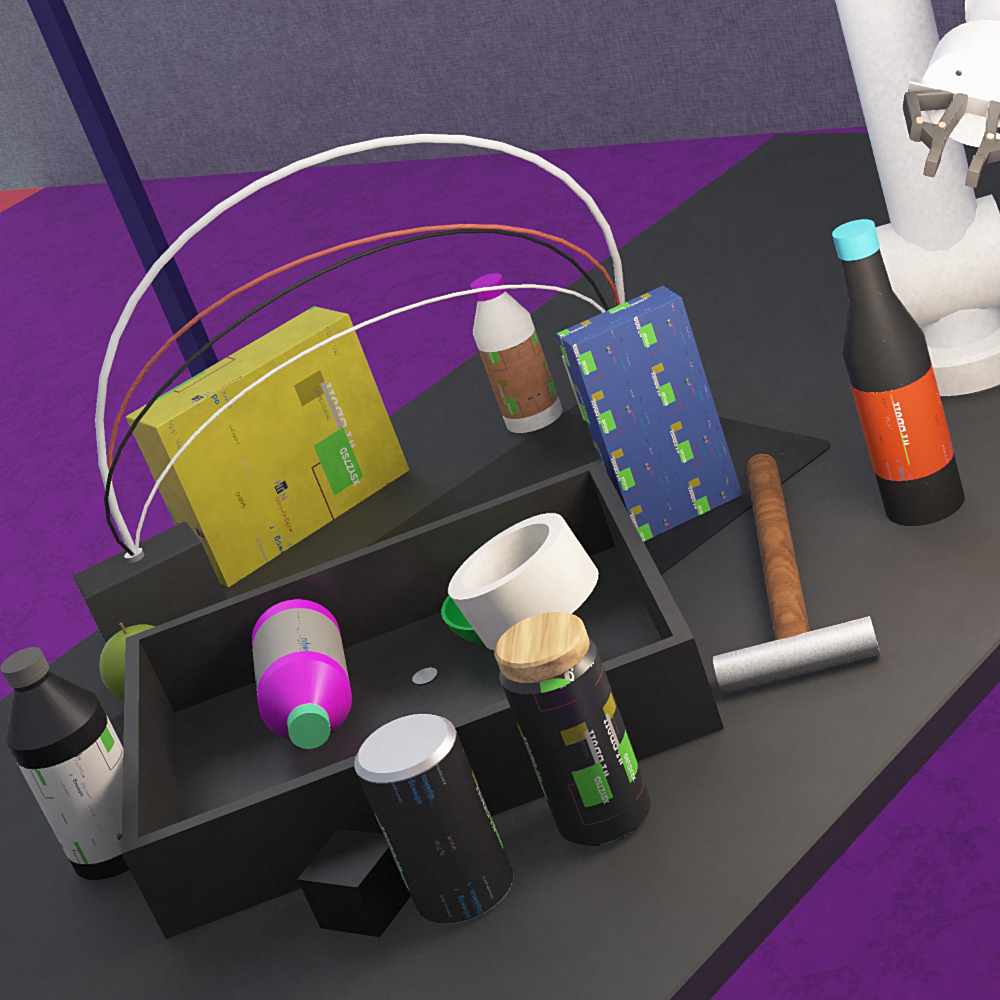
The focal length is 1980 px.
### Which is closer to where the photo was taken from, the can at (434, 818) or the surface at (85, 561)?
the can at (434, 818)

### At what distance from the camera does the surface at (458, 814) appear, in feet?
approximately 4.0 feet

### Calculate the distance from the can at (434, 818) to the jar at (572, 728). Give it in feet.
approximately 0.3 feet

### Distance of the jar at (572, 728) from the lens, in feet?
approximately 4.0 feet

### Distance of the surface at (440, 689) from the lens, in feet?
approximately 4.9 feet

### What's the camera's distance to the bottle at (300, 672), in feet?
approximately 4.7 feet

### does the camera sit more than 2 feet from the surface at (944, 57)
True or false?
true

